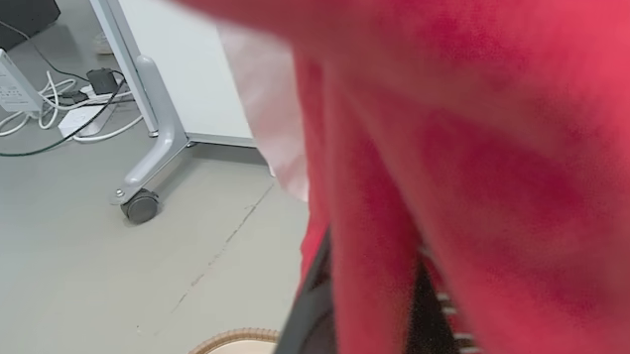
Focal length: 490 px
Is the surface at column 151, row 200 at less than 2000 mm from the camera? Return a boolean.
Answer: true
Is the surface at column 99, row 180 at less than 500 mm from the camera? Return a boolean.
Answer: false
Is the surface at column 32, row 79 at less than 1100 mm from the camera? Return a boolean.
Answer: false
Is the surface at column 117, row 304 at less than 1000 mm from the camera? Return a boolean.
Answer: true
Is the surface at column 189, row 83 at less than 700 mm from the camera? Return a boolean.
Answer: false
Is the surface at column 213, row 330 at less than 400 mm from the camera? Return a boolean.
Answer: false
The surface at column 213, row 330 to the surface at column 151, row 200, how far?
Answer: 319 mm
